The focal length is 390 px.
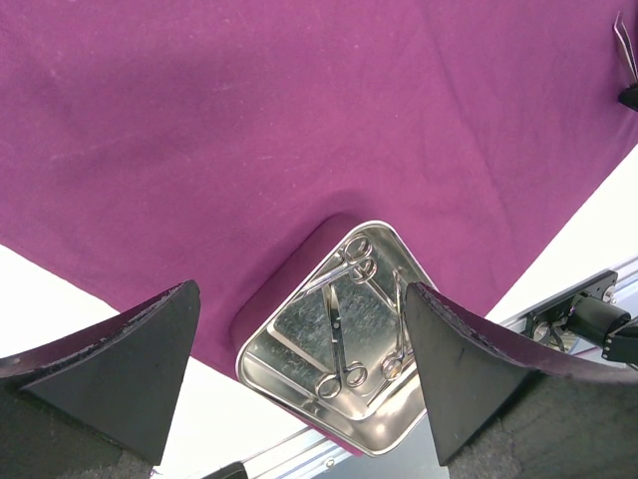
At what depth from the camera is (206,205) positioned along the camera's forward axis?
0.860 feet

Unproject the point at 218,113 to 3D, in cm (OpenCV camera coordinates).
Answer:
(-6.2, -8.2, 24.6)

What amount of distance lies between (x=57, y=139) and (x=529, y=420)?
0.797 feet

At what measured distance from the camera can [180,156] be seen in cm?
24.4

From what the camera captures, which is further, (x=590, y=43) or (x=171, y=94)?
(x=590, y=43)

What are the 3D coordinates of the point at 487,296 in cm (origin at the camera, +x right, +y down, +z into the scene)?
(20.3, 6.3, 46.4)

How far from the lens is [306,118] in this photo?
27.6 cm

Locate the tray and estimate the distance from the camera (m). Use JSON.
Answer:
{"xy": [303, 410], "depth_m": 0.331}

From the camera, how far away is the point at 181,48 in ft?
0.73

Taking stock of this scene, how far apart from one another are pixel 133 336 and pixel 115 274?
0.569ft

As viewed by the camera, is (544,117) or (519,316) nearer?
(544,117)

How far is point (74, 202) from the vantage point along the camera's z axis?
22.3 centimetres

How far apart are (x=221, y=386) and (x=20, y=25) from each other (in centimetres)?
26.9

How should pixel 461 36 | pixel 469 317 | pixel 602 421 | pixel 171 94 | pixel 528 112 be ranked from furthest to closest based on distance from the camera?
pixel 528 112
pixel 461 36
pixel 171 94
pixel 469 317
pixel 602 421

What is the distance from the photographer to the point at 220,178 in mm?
261

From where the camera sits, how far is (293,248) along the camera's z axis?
0.31m

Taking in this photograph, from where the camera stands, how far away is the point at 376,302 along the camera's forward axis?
0.38 metres

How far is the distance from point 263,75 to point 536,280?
44.0 cm
